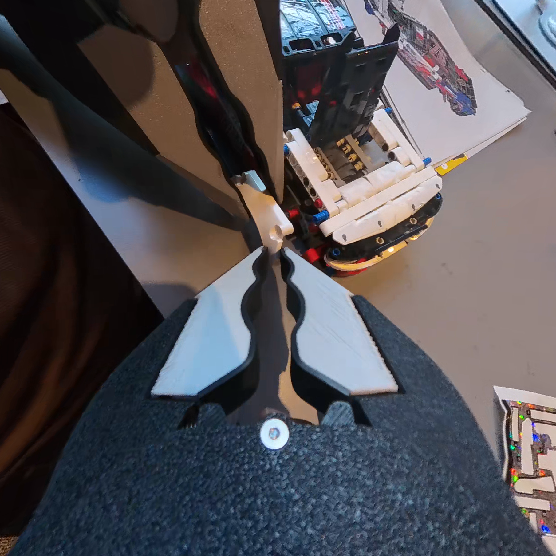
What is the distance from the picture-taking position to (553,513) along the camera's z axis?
0.18m

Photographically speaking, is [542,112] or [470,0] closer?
[542,112]

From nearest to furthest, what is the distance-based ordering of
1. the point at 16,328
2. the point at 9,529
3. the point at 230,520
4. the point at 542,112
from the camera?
the point at 230,520 → the point at 16,328 → the point at 9,529 → the point at 542,112

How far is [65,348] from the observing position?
0.16 metres

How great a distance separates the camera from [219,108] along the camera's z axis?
179mm

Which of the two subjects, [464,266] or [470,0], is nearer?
[464,266]

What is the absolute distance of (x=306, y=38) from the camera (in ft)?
0.49

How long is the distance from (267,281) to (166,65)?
12.5 cm

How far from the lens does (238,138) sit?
0.17 metres

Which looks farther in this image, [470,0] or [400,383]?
[470,0]

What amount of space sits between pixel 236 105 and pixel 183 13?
0.130 feet

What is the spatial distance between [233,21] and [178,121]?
43 millimetres

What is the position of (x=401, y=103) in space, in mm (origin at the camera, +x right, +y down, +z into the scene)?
(126, -179, 251)

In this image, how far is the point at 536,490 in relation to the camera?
0.599 feet

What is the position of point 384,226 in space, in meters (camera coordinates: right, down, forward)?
(0.069, -0.033, 0.159)

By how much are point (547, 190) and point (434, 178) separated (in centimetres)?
22.8

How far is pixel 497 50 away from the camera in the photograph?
0.34 m

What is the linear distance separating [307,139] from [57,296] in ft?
0.61

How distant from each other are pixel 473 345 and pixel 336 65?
226 mm

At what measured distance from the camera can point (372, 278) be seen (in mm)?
200

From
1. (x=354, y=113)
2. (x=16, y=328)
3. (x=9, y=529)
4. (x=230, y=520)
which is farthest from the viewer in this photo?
(x=9, y=529)

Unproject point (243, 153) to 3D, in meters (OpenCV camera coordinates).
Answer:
(-0.025, -0.090, 0.178)

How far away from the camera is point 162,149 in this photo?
4.43 inches
